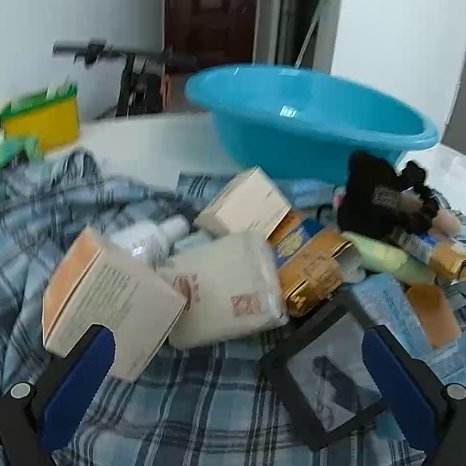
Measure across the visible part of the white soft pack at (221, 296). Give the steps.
Real size ≈ 6.3 cm
Opposite edges: (209, 240), (230, 339)
Size in pixels = √((230 − 209)² + (339 − 240)²) = 101 px
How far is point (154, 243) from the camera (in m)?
0.22
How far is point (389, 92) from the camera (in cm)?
146.0
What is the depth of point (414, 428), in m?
0.06
